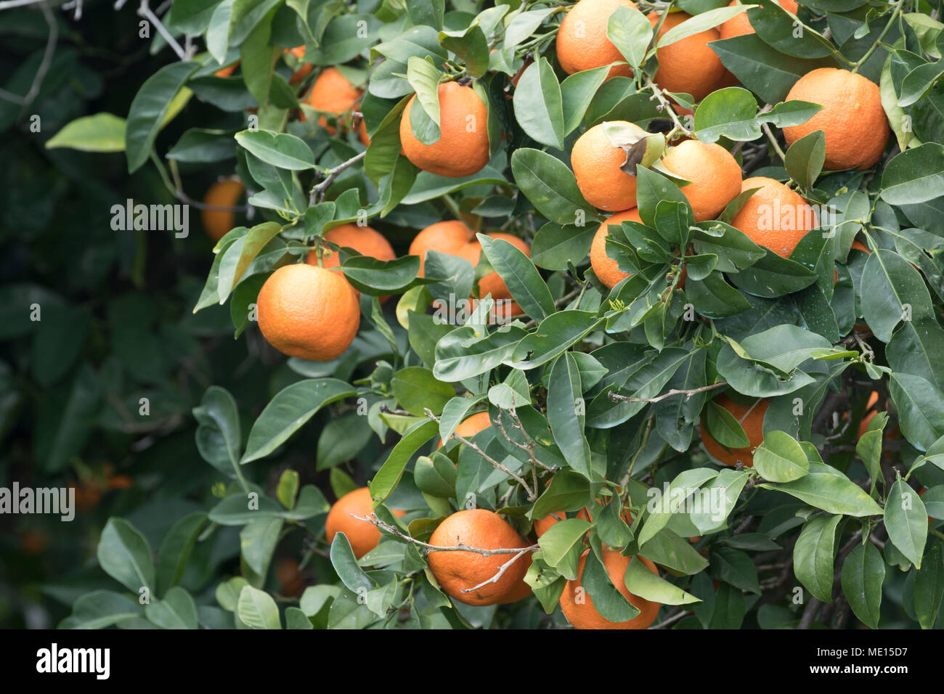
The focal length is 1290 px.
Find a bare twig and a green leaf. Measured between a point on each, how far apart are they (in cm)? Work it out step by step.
Bare twig: pixel (666, 394), depth: about 79.8 cm
Green leaf: pixel (291, 414), depth: about 100.9 cm
Offset across the image: about 26.3 cm
Depth offset = 100.9 - 79.8 = 21.1 cm
Straight-line distance = sqrt(offset across the image^2 + depth offset^2) = sqrt(26.3^2 + 21.1^2) = 33.7 cm
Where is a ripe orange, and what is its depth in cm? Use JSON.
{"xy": [585, 602], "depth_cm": 85.2}
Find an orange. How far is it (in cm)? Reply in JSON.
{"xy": [842, 117], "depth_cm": 82.7}
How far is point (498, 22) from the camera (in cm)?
89.2
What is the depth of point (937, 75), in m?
0.791
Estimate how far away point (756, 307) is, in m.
0.842
